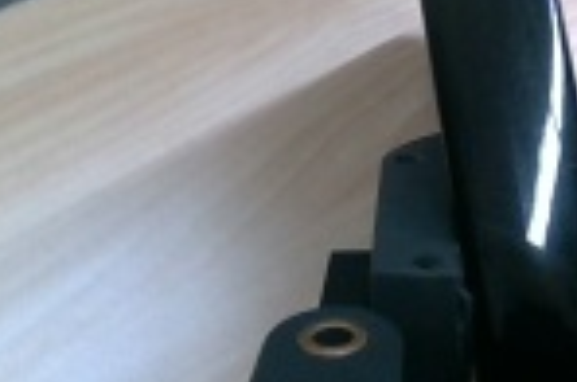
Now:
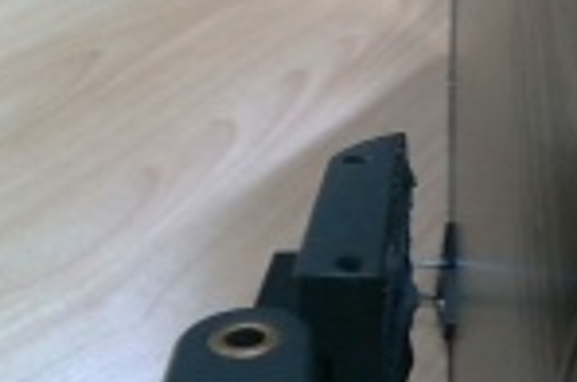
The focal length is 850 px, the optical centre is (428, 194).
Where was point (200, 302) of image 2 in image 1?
out of view
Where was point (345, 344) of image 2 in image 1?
on the gripper
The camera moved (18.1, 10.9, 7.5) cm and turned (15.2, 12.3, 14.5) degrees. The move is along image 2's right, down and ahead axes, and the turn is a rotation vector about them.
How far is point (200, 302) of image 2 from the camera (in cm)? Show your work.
Match in image 1: out of view, so can't triangulate
Estimated depth ≈ 31.5 cm
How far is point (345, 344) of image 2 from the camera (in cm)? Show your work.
Match in image 1: it moves with the camera, so can't triangulate
Estimated depth ≈ 8.1 cm
